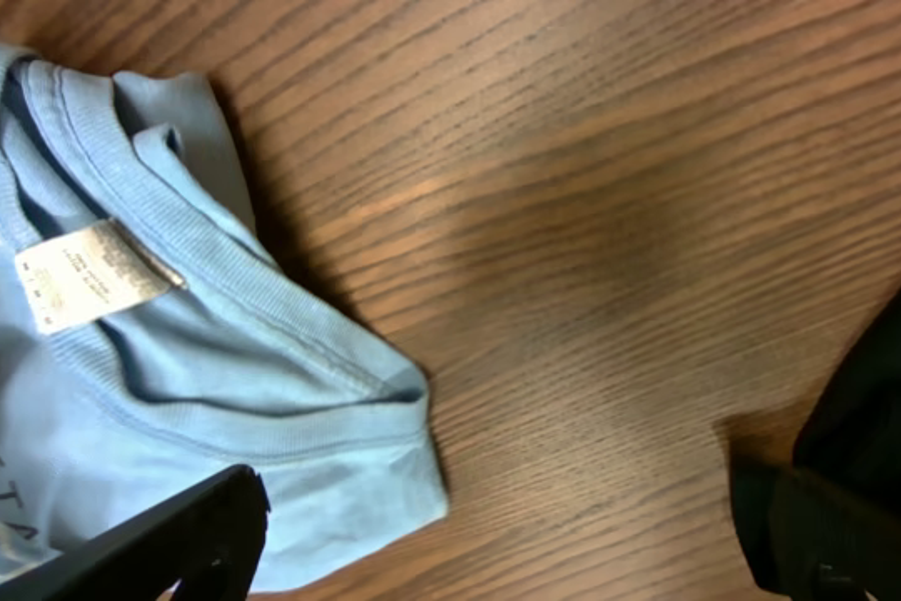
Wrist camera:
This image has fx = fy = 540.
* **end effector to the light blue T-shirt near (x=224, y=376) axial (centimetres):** 10
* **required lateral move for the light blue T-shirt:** left
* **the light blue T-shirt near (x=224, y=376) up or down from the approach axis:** down
